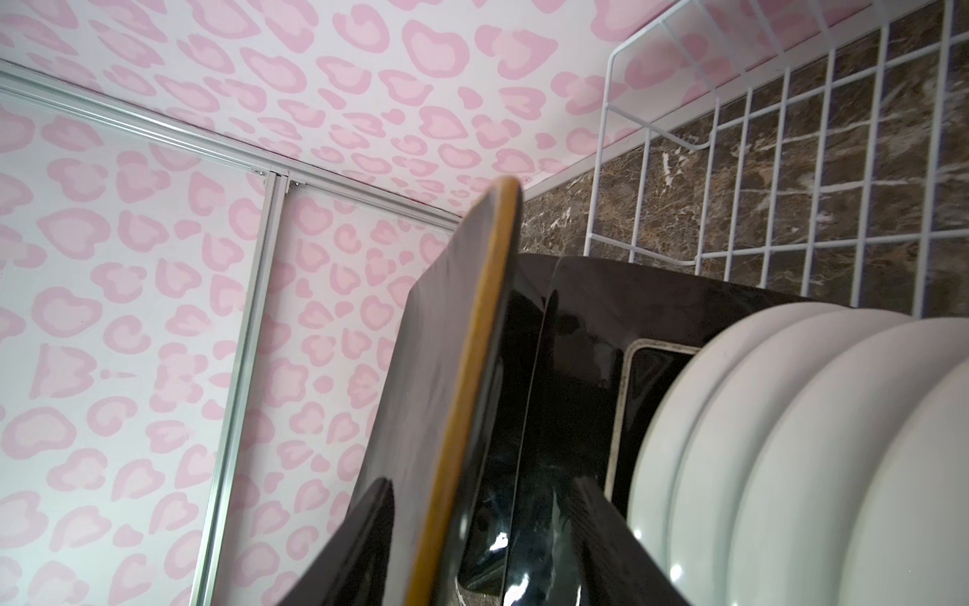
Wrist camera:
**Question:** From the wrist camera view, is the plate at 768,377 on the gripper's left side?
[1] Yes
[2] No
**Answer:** [2] No

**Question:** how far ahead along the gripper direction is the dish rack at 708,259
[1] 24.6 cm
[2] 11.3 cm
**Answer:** [1] 24.6 cm

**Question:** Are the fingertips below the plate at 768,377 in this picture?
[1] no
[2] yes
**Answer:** [2] yes

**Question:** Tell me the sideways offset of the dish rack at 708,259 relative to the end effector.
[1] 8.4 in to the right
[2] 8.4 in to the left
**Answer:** [1] 8.4 in to the right

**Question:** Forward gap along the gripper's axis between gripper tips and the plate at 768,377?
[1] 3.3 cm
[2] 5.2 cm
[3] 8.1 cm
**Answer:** [2] 5.2 cm

